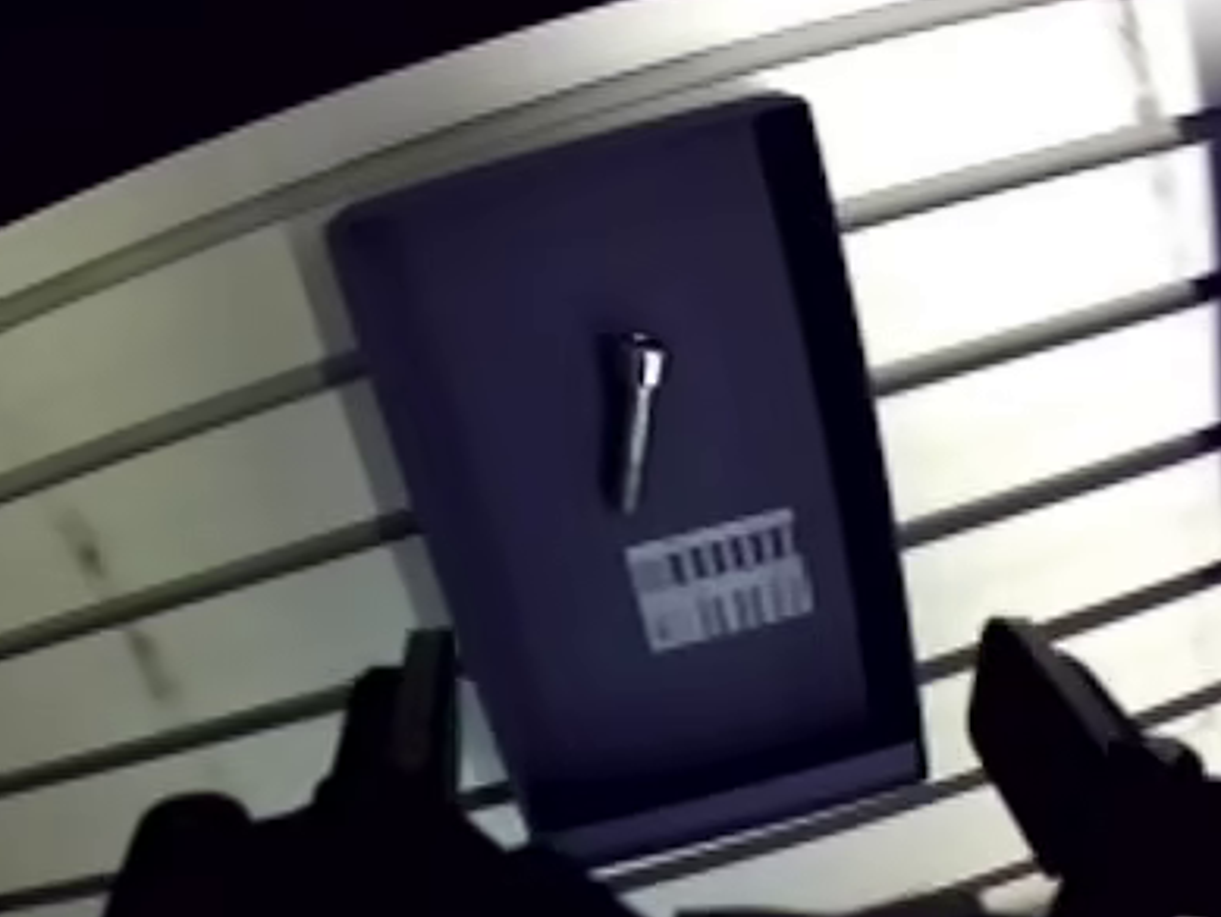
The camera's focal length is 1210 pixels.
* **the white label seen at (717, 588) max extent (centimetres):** 5.1
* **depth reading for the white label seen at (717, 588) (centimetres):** 35.4
